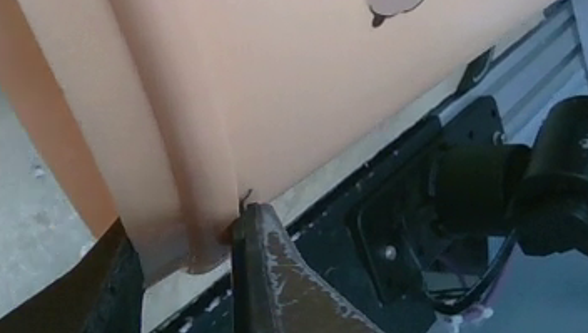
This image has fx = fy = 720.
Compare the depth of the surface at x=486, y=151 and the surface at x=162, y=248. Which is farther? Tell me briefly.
The surface at x=486, y=151 is the more distant one.
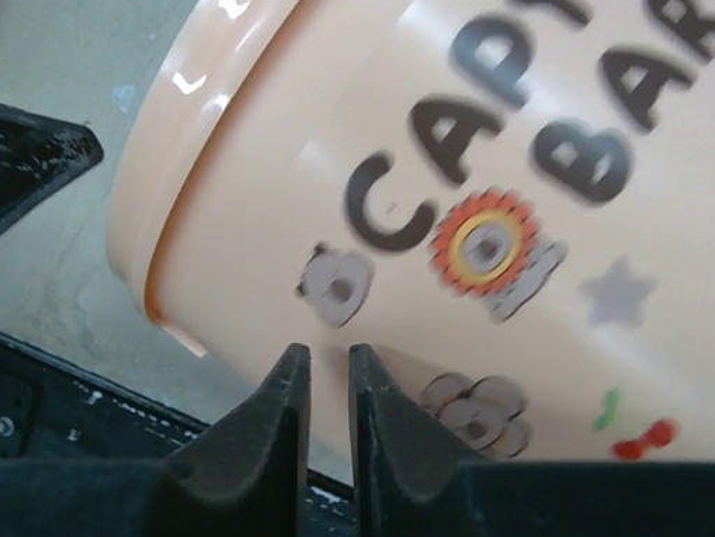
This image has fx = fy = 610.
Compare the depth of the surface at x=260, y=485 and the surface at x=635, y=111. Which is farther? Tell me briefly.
The surface at x=635, y=111 is the more distant one.
